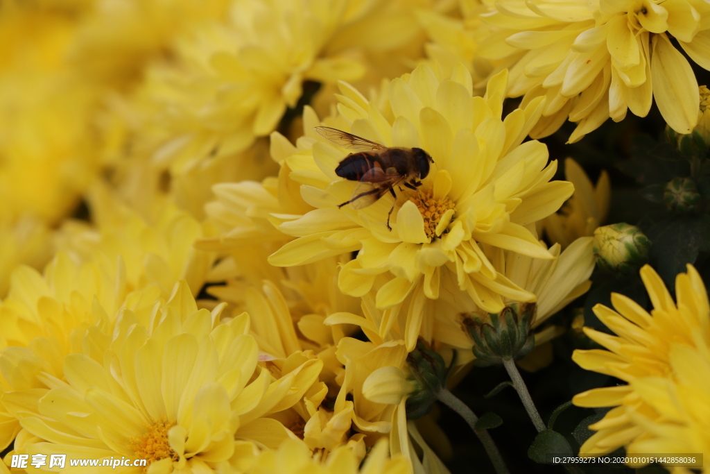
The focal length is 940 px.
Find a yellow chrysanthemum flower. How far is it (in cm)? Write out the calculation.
Pixel: (450, 195)
Edge pixels: (269, 259), (546, 154)
Size in the image = √((546 − 269)² + (259 − 154)²) = 296 px
Real size ≈ 4.0 cm
Depth = focal length × real size ÷ size in the image = 940 × 4.0 ÷ 296 = 12.7 cm
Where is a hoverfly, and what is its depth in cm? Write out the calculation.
Pixel: (376, 168)
Edge pixels: (315, 129), (420, 182)
Size in the image = √((420 − 315)² + (182 − 129)²) = 118 px
Real size ≈ 1.6 cm
Depth = focal length × real size ÷ size in the image = 940 × 1.6 ÷ 118 = 12.7 cm
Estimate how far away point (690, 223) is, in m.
0.135
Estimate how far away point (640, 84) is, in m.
0.130
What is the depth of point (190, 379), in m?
0.128
